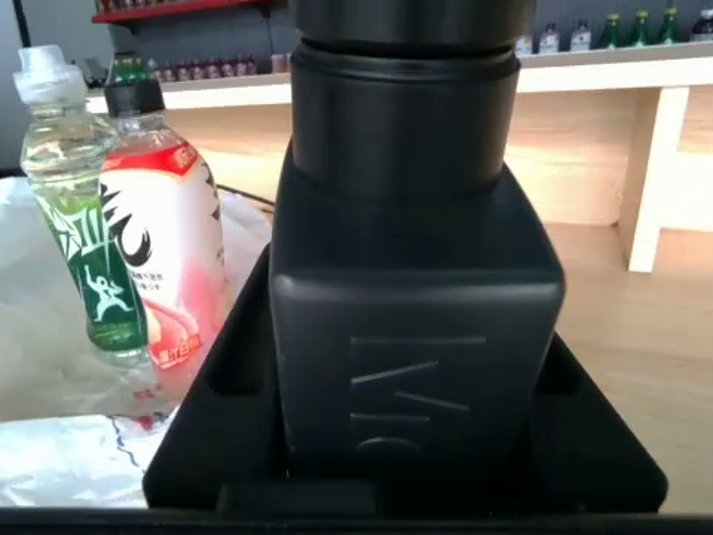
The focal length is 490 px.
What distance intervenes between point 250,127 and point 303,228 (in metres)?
0.63

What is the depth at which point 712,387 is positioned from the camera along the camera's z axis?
0.37 metres

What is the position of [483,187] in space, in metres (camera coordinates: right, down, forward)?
(0.018, -0.011, 0.070)

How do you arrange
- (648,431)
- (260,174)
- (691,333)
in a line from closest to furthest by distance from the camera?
(648,431)
(691,333)
(260,174)

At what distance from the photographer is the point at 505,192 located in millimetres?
72

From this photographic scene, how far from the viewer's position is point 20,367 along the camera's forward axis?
0.37 meters

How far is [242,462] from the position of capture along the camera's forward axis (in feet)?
0.22

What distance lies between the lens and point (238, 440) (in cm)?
7.0

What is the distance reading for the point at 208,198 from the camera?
290mm

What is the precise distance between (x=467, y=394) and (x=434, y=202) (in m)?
0.03

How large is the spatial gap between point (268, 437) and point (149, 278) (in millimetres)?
245

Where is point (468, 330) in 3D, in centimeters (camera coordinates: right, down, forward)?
(1.4, 0.8, 6.1)

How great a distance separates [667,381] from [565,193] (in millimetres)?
239

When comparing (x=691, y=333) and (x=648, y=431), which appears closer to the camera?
(x=648, y=431)

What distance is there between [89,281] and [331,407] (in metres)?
0.35

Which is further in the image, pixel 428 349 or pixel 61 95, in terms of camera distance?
pixel 61 95

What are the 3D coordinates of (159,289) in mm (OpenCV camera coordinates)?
(-120, 13, 291)

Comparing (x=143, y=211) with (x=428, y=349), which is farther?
(x=143, y=211)

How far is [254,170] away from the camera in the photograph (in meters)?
0.68

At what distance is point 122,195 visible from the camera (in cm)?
26.4

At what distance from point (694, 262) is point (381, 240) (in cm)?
55.8

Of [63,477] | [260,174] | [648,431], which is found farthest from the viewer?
[260,174]

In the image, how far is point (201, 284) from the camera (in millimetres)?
298
